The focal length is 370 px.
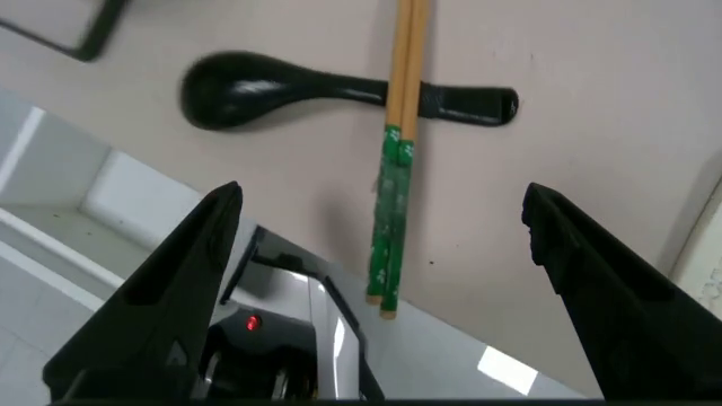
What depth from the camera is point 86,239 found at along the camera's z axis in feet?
1.861

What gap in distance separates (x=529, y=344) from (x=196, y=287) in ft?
0.506

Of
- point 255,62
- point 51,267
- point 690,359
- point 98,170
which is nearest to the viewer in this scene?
point 690,359

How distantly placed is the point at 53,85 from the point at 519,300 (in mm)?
265

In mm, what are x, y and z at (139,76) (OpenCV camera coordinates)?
(-118, -68, 196)

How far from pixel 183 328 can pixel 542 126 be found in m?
0.175

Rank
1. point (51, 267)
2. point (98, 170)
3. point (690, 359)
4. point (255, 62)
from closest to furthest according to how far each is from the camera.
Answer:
point (690, 359) → point (255, 62) → point (51, 267) → point (98, 170)

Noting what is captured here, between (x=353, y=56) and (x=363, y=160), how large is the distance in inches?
2.11

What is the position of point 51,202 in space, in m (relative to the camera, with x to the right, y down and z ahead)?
(-0.495, -0.004, 0.590)

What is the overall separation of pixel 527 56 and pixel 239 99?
5.55 inches

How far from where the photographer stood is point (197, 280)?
0.288 ft

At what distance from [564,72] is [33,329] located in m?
1.325

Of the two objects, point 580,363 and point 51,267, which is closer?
point 580,363

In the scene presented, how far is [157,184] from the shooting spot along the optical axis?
24.91 inches

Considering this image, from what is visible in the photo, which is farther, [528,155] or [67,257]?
[67,257]

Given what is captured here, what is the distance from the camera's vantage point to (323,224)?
0.184 metres

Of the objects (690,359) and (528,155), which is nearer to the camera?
(690,359)

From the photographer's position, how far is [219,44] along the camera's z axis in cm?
19.5

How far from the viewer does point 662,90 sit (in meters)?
0.182

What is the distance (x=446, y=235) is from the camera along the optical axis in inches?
7.12

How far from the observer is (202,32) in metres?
0.196

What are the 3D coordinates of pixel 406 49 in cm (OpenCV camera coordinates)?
(2.0, -6.9, 16.4)

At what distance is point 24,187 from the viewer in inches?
21.17
